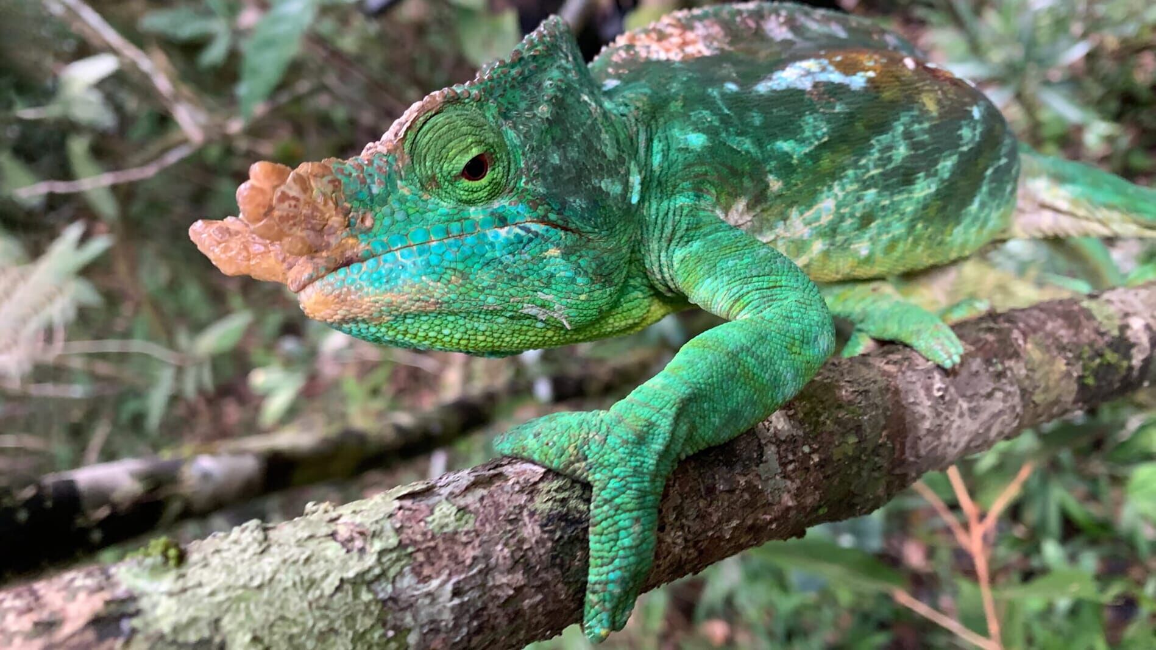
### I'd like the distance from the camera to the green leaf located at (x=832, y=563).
About 327 mm from the camera.

